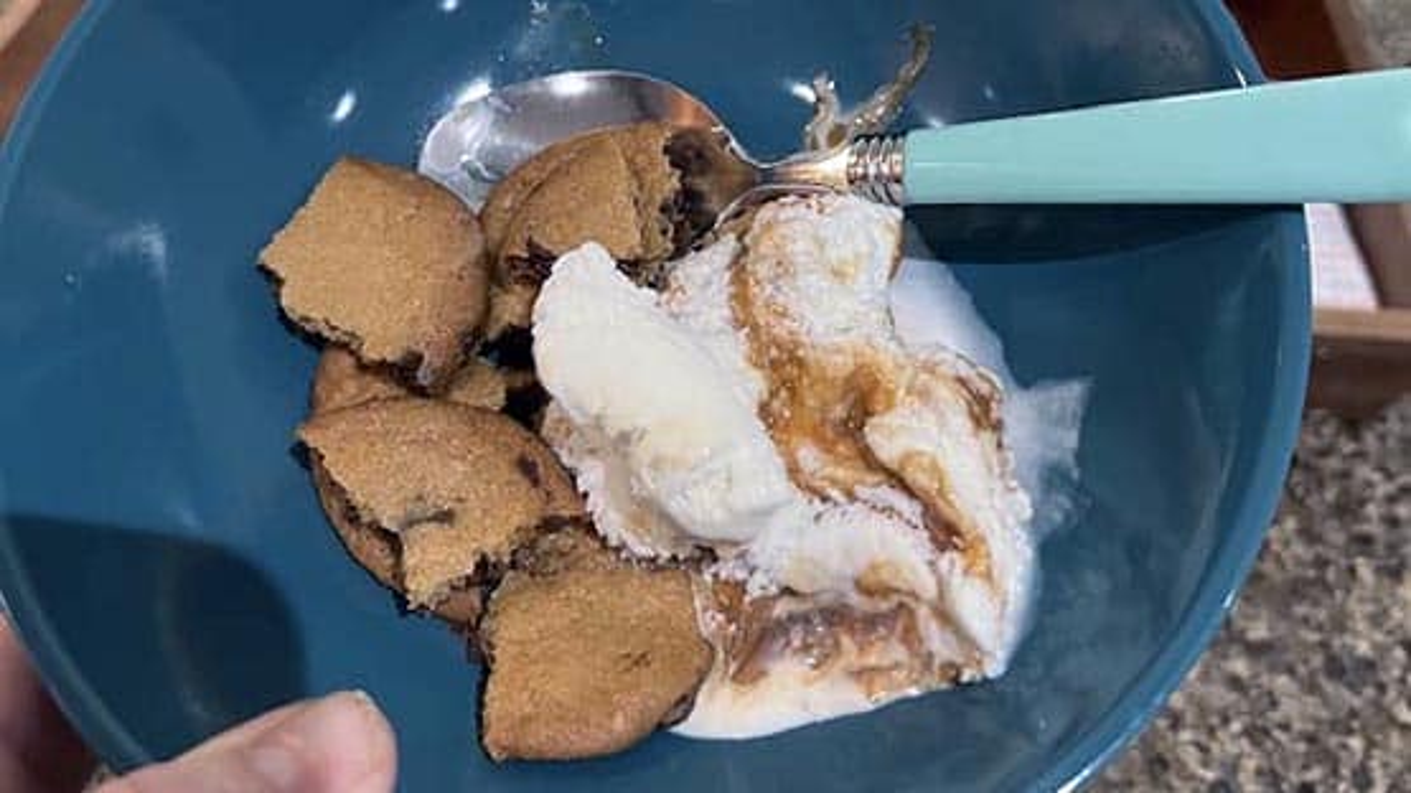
[request] Measure longest side of the scoop of vanilla ice cream at 657,400. Tell me briefly.
[reply] Along its longest axis, the scoop of vanilla ice cream at 657,400 measures 52 mm.
[request] Measure longest side of the cookie at 441,486. Tell me briefly.
[reply] Along its longest axis, the cookie at 441,486 measures 47 mm.
[request] Measure longest side of the ice cream at 794,461. Tell me briefly.
[reply] Along its longest axis, the ice cream at 794,461 measures 90 mm.
